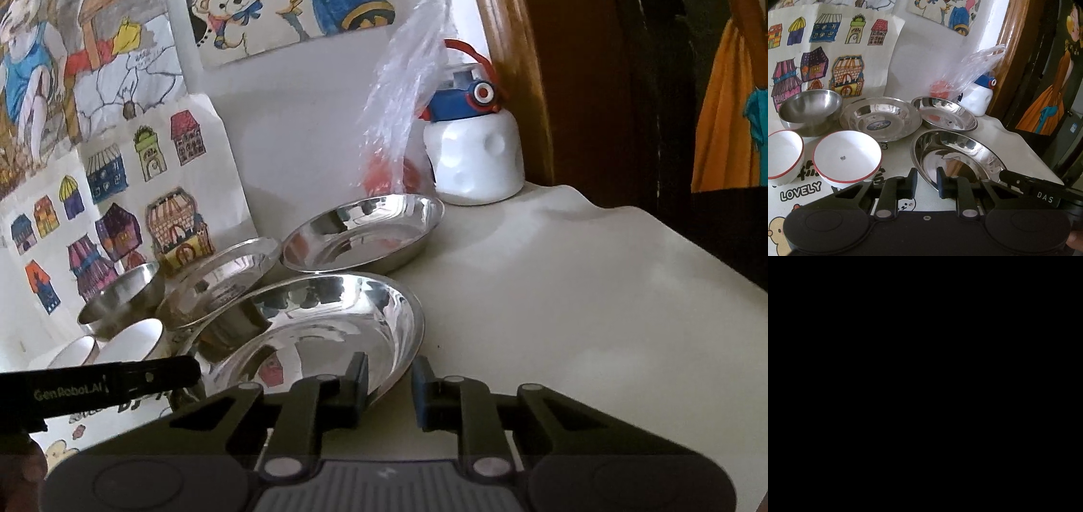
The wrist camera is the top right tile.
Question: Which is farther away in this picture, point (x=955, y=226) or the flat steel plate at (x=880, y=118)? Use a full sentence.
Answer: For point (x=955, y=226) versus the flat steel plate at (x=880, y=118), the deeper object is the flat steel plate at (x=880, y=118).

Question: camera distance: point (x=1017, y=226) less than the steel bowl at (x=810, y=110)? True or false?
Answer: true

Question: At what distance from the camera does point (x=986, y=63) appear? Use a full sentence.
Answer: In this image, the depth of point (x=986, y=63) is roughly 33.9 centimetres.

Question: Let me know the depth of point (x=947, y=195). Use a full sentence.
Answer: Point (x=947, y=195) is at a depth of 9.6 centimetres.

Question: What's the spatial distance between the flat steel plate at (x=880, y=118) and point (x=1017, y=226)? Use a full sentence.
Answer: Point (x=1017, y=226) lies at a distance from the flat steel plate at (x=880, y=118) of about 30.0 centimetres.

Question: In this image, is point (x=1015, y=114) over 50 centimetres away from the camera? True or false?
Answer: true

